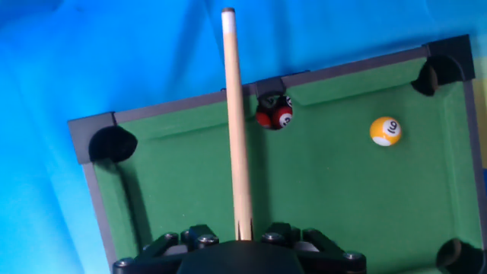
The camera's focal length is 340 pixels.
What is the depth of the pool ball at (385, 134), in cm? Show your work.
Actual size ≈ 2.5 cm
Opposite edges: (385, 116), (385, 145)
Apparent size = 145 - 116 = 29 px
Depth = focal length × actual size / apparent size = 340 × 2.5 / 29 = 29.3 cm
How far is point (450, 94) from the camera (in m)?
0.304
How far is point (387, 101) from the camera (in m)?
0.316
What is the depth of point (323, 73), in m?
0.296
